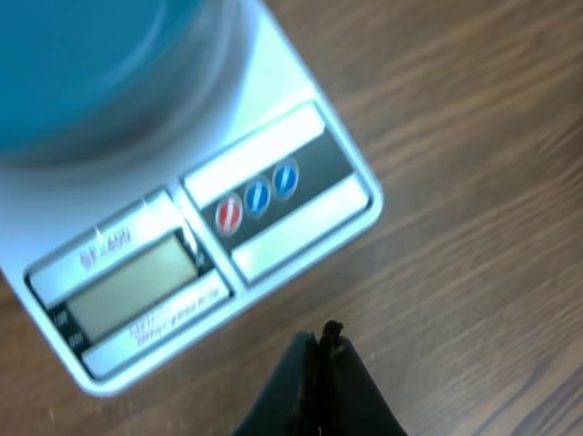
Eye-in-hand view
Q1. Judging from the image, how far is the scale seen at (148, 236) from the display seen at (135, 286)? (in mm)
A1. Approx. 21 millimetres.

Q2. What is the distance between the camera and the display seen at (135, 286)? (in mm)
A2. Approx. 190 millimetres.

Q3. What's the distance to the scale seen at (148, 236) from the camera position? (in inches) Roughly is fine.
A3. Approx. 8 inches.

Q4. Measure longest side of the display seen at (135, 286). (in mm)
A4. Approx. 52 millimetres.

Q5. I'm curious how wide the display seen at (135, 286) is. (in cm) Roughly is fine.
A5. Approx. 2 centimetres.

